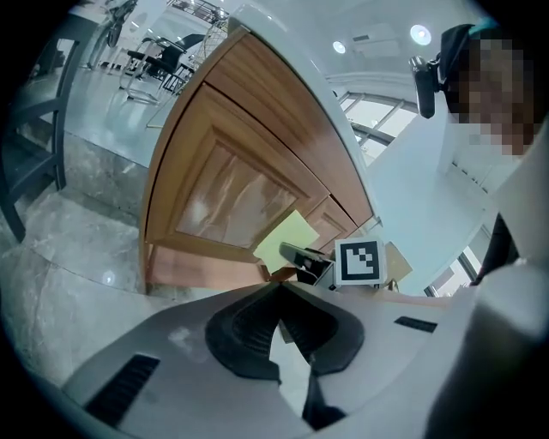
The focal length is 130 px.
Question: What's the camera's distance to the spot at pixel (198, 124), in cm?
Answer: 11.3

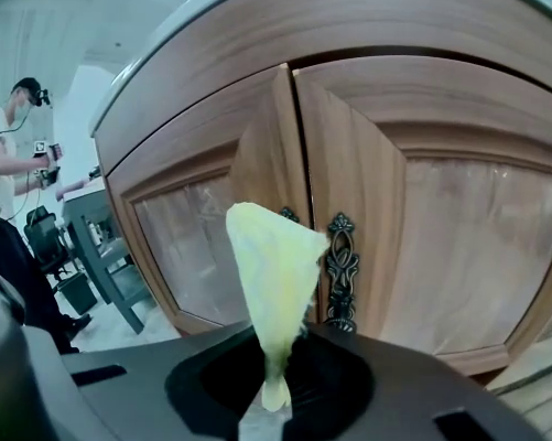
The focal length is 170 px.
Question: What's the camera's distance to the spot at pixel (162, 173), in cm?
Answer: 12.9

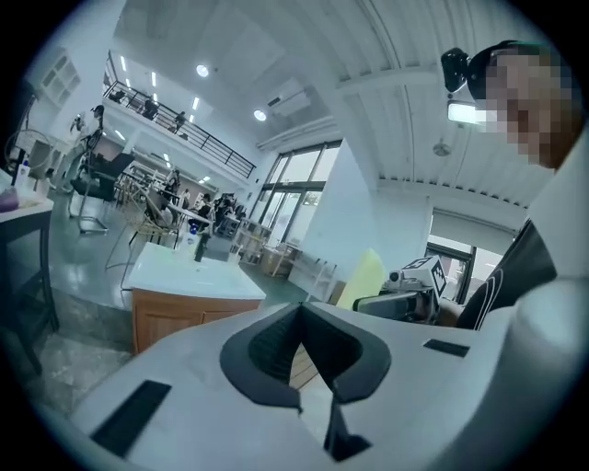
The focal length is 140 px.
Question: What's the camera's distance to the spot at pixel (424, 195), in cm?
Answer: 193.9

